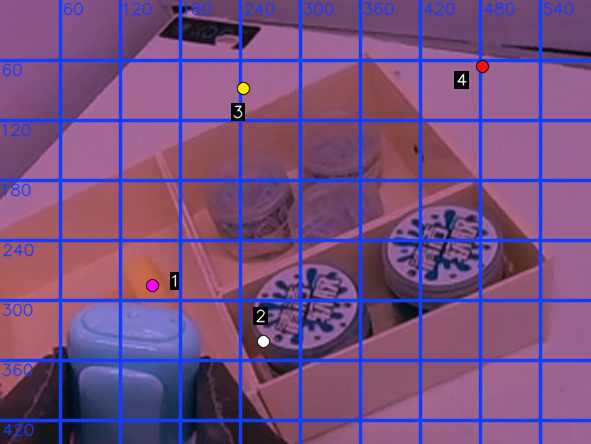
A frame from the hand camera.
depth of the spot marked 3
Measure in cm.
About 70.7 centimeters
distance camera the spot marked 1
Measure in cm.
About 54.1 centimeters
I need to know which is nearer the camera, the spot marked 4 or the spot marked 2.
The spot marked 2
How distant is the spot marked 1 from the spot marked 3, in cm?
About 23.8 centimeters
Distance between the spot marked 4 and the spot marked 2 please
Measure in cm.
About 33.3 centimeters
